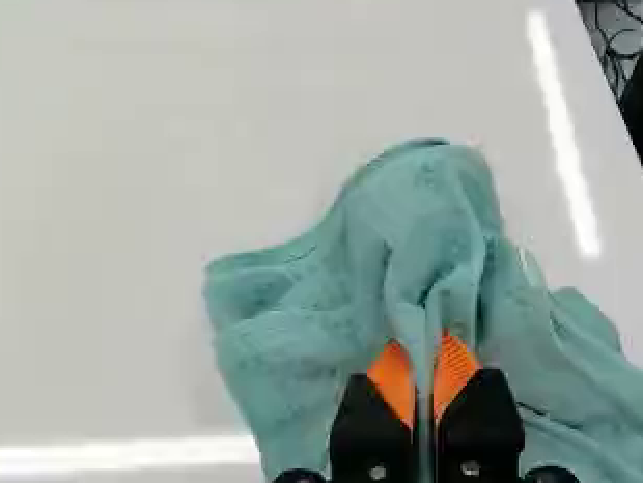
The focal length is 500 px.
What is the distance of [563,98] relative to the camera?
0.293 meters

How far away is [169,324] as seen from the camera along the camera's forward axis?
0.787 feet

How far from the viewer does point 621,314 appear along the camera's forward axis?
0.708 ft

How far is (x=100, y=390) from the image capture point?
0.744 feet

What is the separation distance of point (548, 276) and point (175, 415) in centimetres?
18.1

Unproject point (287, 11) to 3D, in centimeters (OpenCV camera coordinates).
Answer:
(-2.0, -15.3, 35.3)

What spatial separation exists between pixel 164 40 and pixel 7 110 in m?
0.097

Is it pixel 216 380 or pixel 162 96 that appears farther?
pixel 162 96

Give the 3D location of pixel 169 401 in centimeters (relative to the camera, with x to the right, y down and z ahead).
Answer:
(-6.2, 6.8, 22.1)

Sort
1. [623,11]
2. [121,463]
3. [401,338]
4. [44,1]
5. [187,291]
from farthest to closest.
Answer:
[623,11], [44,1], [187,291], [121,463], [401,338]

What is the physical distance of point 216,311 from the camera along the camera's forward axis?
223 millimetres

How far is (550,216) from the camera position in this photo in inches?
9.79

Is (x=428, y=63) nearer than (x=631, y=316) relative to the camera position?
No

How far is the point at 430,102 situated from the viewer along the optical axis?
0.980ft

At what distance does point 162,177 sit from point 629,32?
171.8 cm

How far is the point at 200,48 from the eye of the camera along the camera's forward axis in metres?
0.338

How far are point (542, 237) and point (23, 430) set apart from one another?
247mm
